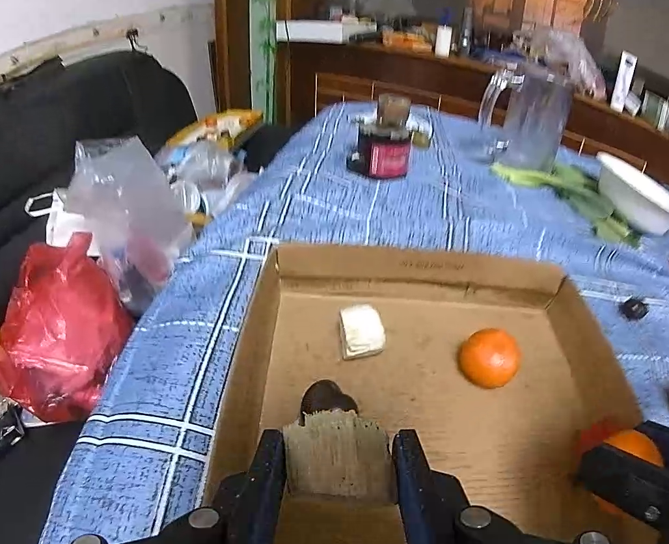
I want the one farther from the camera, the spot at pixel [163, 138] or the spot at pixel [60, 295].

the spot at pixel [163, 138]

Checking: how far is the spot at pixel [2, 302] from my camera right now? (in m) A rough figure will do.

0.61 metres

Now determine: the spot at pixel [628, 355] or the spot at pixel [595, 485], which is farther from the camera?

the spot at pixel [628, 355]

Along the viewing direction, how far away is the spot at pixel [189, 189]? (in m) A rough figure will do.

0.85 metres

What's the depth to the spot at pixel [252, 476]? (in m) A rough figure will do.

0.09 metres

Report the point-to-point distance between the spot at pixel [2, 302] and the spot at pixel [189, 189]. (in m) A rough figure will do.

0.48 metres

